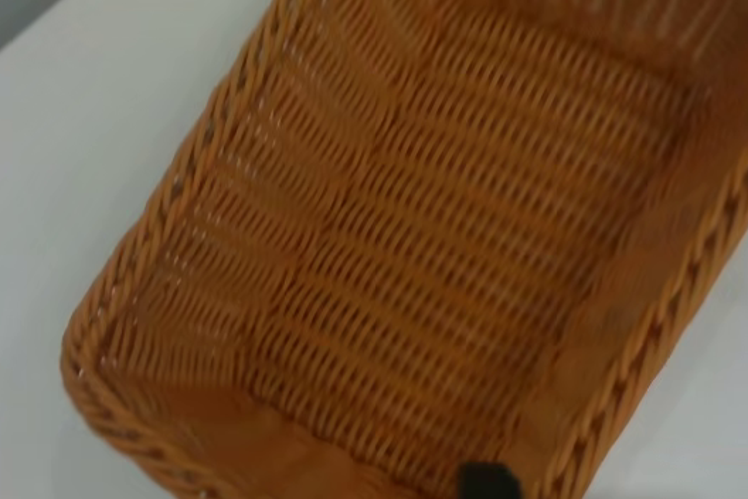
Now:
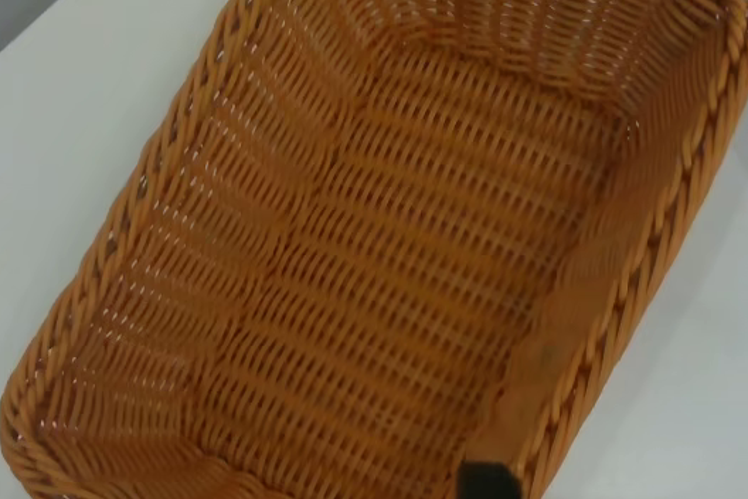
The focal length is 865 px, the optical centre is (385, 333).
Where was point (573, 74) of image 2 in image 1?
[644, 39]
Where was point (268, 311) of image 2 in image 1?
[323, 265]
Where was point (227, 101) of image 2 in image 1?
[295, 51]
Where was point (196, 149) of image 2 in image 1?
[262, 98]
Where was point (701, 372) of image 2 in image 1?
out of view
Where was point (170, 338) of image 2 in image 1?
[227, 286]
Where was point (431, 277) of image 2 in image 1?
[489, 238]
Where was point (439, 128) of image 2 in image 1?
[504, 89]
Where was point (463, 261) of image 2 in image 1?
[524, 223]
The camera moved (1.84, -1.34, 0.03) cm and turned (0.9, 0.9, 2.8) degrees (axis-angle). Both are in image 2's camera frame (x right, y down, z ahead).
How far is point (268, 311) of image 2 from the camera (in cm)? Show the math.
Match in image 1: (323, 265)
Lens distortion: small
With the camera's turn undone = (323, 265) rotated by (-0.9, -0.9, -2.8) degrees = (306, 282)
Parallax in x = 306 - 268 = 38 px
Pixels from centre = 306 - 385 = -79 px
Depth = (focal length × move right - pixels from centre × move ahead) / parallax = (865 × 1.84 - (-79) × 0.03) / 38 = (1591.6 - (-2.37)) / 38 = 1593.97 / 38 = 41.9 cm
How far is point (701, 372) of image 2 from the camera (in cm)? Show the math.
Match in image 1: out of view, so can't triangulate
Estimated depth ≈ 38.3 cm
